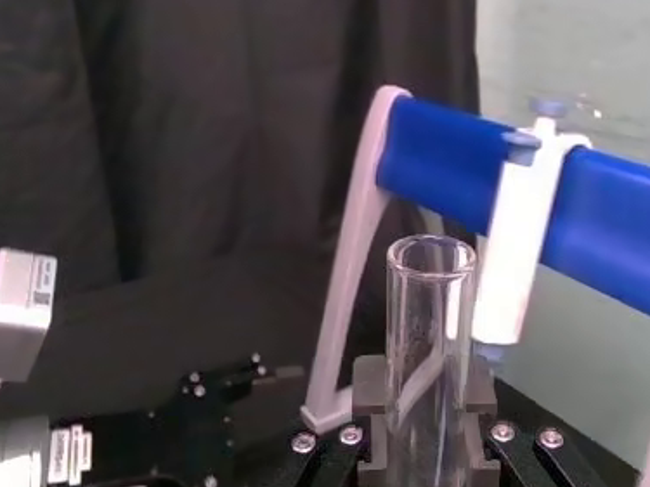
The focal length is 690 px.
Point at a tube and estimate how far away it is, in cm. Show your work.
Location: (444, 366)
Opposite edges: (388, 380), (464, 382)
Span in pixels = √((464 - 388)² + (382 - 380)²) = 76 px
Actual span ≈ 1.6 cm
Distance = focal length × actual span / span in pixels = 690 × 1.6 / 76 = 14.5 cm
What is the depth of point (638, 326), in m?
0.852
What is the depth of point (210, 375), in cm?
42.2
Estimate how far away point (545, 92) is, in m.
0.893
